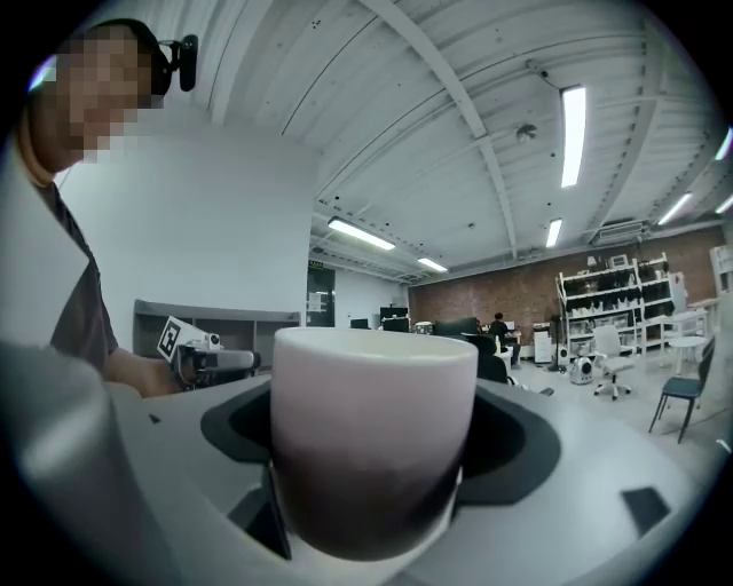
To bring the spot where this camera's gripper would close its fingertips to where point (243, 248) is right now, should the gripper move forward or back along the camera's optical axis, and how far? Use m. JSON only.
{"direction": "forward", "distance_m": 0.833}

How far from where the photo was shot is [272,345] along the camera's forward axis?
0.97 meters

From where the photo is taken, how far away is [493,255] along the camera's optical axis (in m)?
4.06

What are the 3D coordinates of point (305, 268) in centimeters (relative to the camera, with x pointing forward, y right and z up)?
(121.4, -47.0, 17.5)

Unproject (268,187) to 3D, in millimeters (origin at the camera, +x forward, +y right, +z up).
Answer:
(1084, -764, 798)

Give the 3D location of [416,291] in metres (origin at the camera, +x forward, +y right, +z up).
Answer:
(6.125, 1.691, 0.035)

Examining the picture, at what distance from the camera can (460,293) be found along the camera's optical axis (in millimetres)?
5021

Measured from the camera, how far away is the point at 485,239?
10.976 ft

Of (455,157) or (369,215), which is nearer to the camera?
(455,157)

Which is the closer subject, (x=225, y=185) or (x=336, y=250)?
(x=225, y=185)

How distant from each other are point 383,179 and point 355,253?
77.08 inches

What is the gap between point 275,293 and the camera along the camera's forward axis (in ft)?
3.43

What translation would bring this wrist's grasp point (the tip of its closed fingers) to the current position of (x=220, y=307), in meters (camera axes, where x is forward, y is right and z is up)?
(0.703, -0.845, -0.033)

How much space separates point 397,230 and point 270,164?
2.43m

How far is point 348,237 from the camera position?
329.5cm

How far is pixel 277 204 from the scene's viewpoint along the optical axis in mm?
1126

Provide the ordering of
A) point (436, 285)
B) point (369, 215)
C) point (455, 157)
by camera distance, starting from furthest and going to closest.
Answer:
1. point (436, 285)
2. point (369, 215)
3. point (455, 157)

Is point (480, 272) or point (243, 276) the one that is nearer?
point (243, 276)

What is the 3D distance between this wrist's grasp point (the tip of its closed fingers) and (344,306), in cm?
458.2

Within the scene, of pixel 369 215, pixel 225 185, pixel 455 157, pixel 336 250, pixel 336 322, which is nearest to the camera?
pixel 225 185

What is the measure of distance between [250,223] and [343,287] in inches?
146.42

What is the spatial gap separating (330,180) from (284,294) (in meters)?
1.54

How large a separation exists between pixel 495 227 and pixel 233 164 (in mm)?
3966

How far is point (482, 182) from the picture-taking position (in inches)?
70.35

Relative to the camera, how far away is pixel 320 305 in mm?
4240

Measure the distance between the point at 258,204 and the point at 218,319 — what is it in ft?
2.69

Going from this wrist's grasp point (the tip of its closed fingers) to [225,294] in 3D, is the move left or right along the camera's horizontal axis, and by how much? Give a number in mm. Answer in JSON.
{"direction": "left", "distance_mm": 832}
